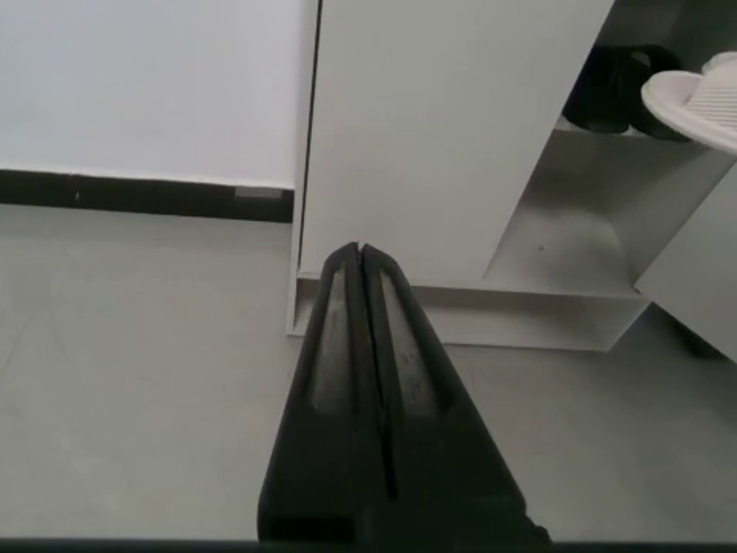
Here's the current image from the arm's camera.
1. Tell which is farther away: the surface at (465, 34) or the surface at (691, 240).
surface at (691, 240)
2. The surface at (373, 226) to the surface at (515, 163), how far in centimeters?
18.5
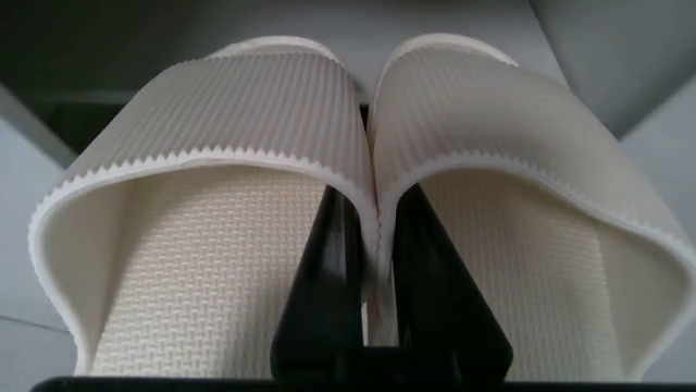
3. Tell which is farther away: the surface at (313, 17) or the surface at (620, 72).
surface at (313, 17)
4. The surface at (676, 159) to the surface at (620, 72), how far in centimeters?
5.1
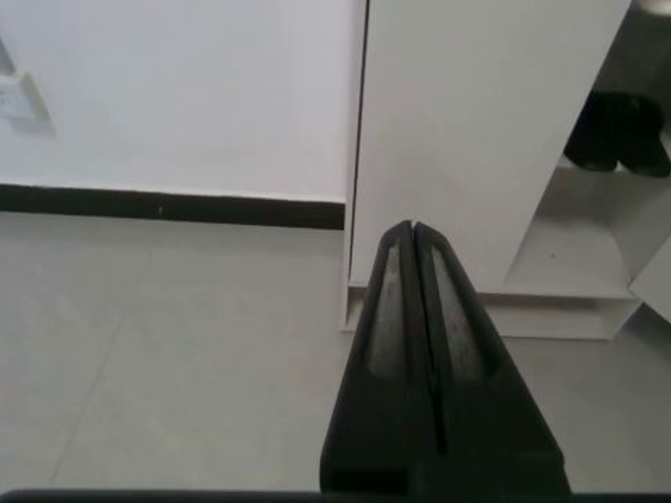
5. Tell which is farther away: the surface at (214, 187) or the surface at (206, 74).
surface at (214, 187)
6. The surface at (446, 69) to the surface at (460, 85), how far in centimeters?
2.8
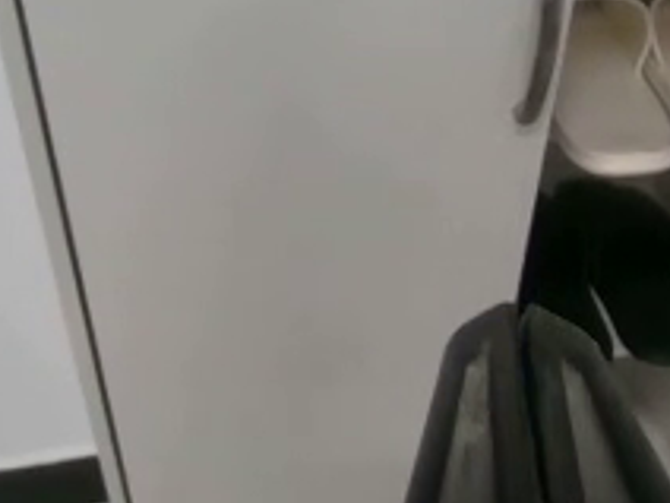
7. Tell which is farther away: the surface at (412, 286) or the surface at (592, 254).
surface at (592, 254)
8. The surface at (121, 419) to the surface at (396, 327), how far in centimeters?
18.2
